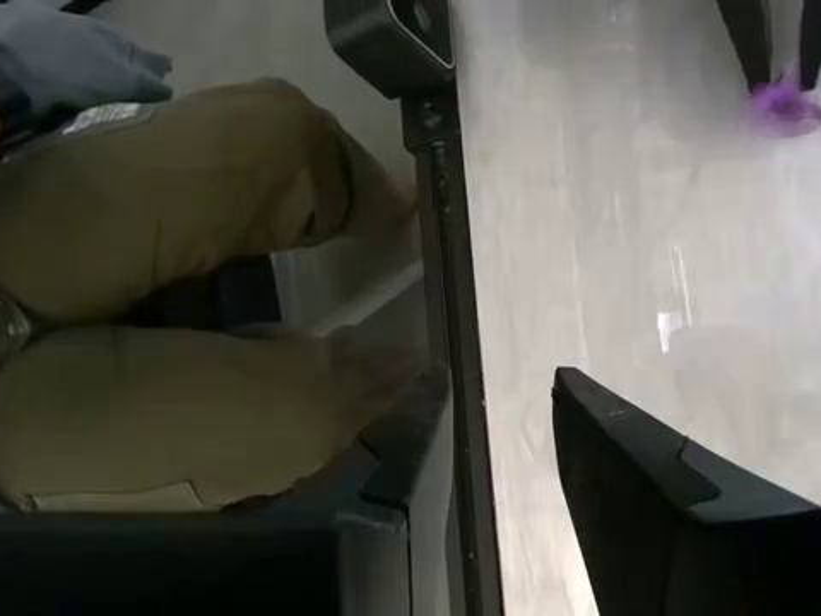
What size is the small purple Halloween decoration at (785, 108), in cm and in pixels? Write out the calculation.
True size ≈ 1.8 cm
Edges: (773, 82), (798, 136)
Size in pixels = √((798 - 773)² + (136 - 82)²) = 60 px
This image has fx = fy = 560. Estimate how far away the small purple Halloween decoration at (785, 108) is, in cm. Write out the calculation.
Depth = focal length × true size / size in pixels = 560 × 1.8 / 60 = 16.8 cm
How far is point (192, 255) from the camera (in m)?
0.586
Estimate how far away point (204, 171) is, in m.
0.561
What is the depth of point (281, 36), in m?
1.300
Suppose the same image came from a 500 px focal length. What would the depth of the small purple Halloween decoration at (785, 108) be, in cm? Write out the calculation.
Depth = focal length × true size / size in pixels = 500 × 1.8 / 60 = 15.0 cm
